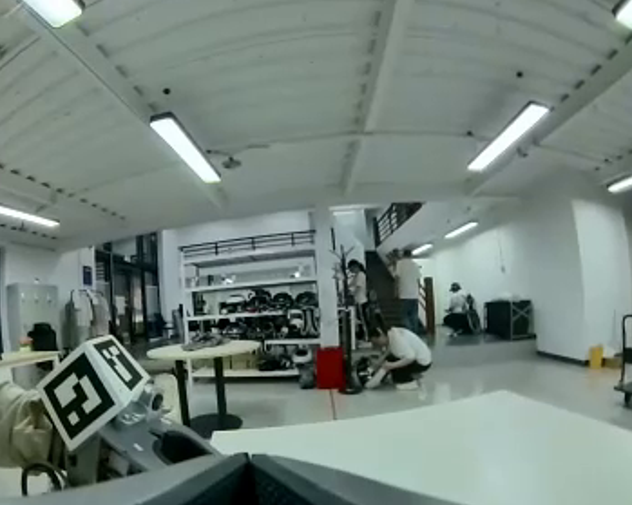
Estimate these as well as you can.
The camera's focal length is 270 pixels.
Checking pixel (377, 466) against pixel (341, 125), the farther from the camera turns out to be pixel (341, 125).
Along the camera's viewing axis, pixel (482, 138) is 2.98 meters out.
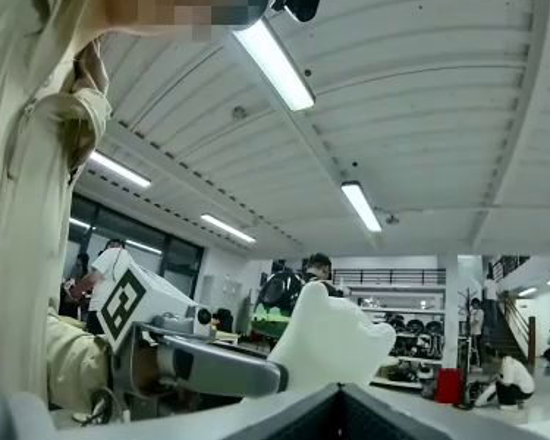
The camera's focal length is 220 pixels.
Checking pixel (475, 173) against pixel (225, 302), the farther from the camera turns out to be pixel (225, 302).
Along the camera's viewing axis, pixel (409, 71) is 1.32 meters out.
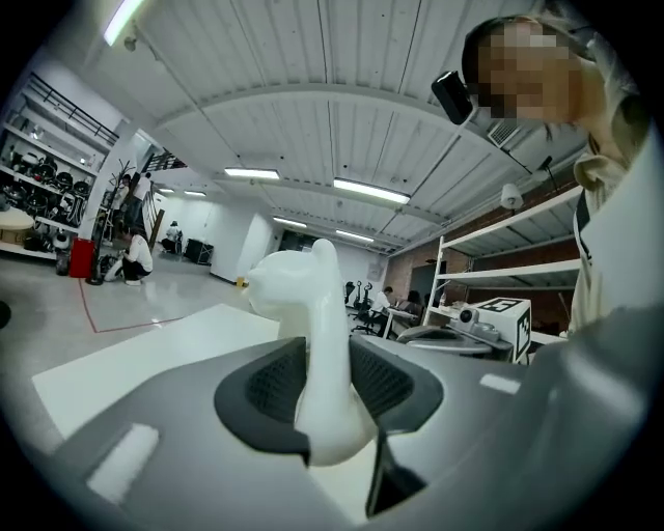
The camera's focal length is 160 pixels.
Checking pixel (280, 123) against pixel (301, 290), the farther from the camera turns out to be pixel (280, 123).
Along the camera's viewing axis, pixel (395, 197) is 2.19 meters out.
